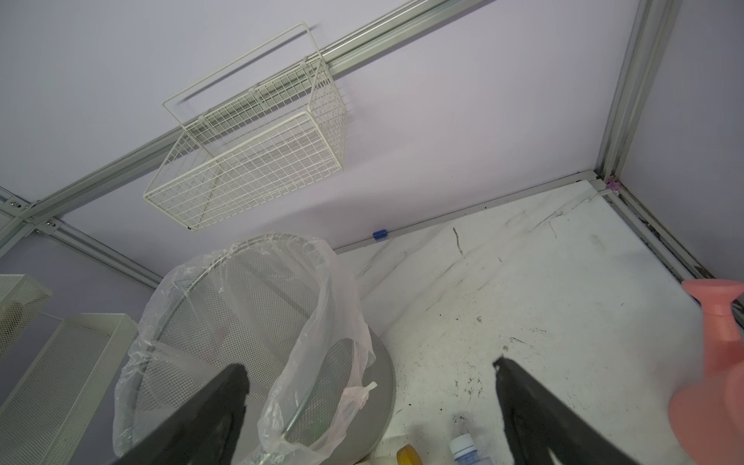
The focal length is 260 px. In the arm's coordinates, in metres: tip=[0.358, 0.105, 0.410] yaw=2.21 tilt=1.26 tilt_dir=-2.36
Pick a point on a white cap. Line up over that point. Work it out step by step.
White cap: at (461, 444)
Where the gripper would land: (483, 457)
Offset right in the picture ≈ -0.021 m
Offset up in the picture ≈ 0.011 m
Picture right, in the arm's axes = (cos(yaw), sin(yaw)) = (cos(2.21), sin(2.21)) = (-0.597, 0.803)
Picture up, in the arm's axes = (-sin(yaw), cos(yaw)) = (-0.803, -0.597)
Move = offset right × picture right + offset up × picture up = -0.021 × (-0.597, 0.803) + 0.011 × (-0.803, -0.597) = (0.004, -0.023) m
Target = tip + move = (0.358, 0.105) + (0.004, -0.023) = (0.362, 0.082) m
Length of the move = √(0.004² + (-0.023)²) = 0.023 m
Lined up before moving (within 0.02 m)? 0.023 ≥ 0.02, so no
